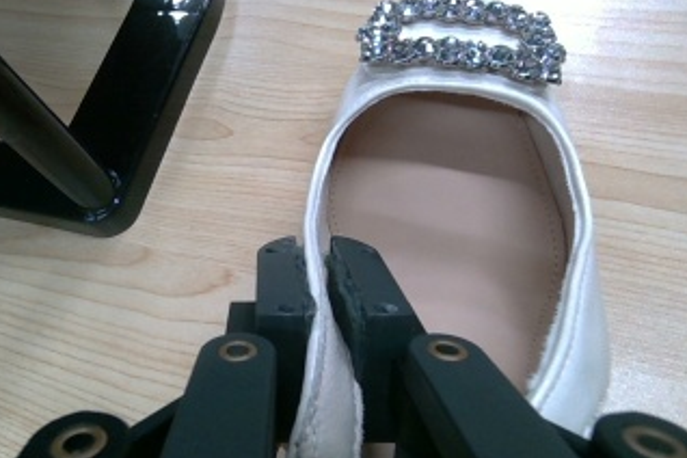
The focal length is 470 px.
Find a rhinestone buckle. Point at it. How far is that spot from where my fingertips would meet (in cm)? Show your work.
Where the fingertips would meet: at (312, 279), depth ≈ 11.2 cm
Rhinestone buckle: at (530, 63), depth ≈ 11.3 cm
Forward = object depth - fingertip depth = 11.3 - 11.2 = 0.1 cm
Right of the fingertips ≈ 5.3 cm
Down from the fingertips ≈ -5.2 cm
Straight-line distance = sqrt(forward^2 + right^2 + down^2) = sqrt(0.1^2 + 5.3^2 + (-5.2)^2) = 7.4 cm
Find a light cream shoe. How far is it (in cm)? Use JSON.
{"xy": [450, 184], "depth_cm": 16.3}
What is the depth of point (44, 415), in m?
0.157
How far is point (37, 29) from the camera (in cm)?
23.6
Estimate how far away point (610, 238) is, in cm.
14.7
